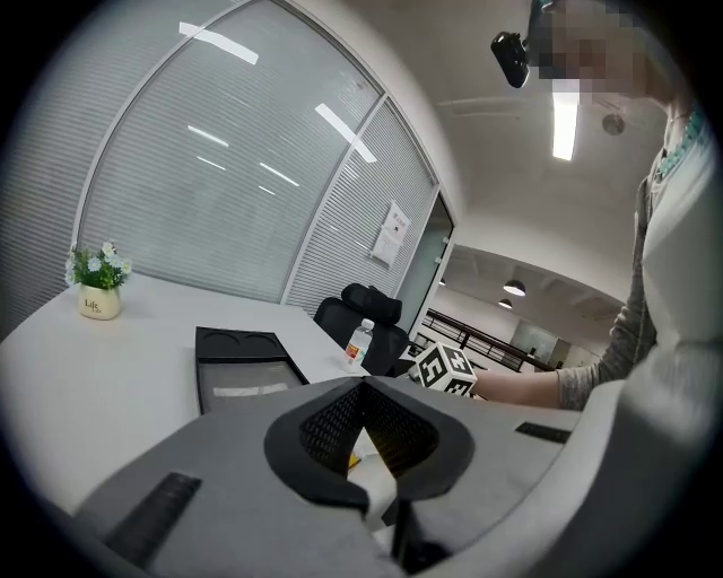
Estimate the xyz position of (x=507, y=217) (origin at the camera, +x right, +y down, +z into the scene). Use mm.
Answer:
(2270, -1150, 2074)

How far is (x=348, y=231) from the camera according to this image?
1.141 meters

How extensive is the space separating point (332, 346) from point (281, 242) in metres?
0.612

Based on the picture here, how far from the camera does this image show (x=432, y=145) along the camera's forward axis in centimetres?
138.4

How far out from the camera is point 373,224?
1274 mm

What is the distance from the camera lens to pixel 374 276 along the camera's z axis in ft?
4.875

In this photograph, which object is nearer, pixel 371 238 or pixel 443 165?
pixel 371 238

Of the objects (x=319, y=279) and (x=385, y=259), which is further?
(x=385, y=259)

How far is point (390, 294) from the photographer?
175.0cm

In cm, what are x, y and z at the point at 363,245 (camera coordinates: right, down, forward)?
(0.3, -34.4, 127.7)

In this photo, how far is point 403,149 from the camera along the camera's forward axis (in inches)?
47.64

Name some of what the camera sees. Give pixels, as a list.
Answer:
- long ceiling light (563, 119)

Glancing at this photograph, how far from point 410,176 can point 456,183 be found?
1.124 meters

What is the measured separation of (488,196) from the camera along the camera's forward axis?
2.300 m

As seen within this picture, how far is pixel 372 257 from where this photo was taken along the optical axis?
1392mm

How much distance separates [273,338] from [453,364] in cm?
43.1

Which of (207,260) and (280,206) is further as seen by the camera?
(280,206)

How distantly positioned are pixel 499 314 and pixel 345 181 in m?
5.853
